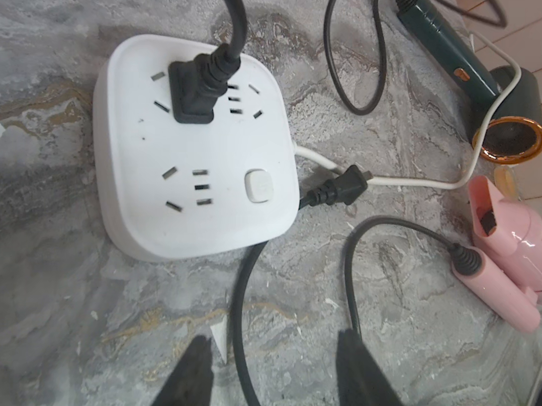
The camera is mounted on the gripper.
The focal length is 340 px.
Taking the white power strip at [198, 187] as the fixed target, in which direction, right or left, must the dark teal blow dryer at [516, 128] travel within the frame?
left
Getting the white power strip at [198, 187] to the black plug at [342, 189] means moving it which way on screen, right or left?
right
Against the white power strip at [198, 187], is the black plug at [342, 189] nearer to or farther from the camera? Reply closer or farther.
farther
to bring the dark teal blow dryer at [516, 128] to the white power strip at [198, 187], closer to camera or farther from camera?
closer
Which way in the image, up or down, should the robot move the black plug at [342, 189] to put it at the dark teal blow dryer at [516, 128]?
up
